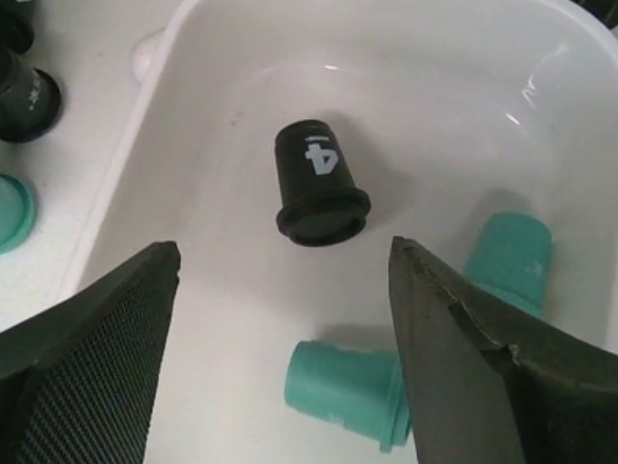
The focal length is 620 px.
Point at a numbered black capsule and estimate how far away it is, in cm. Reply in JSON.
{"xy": [326, 208], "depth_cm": 22.2}
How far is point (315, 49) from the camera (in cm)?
26.8
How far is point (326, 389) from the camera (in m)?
0.214
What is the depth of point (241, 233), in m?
0.258
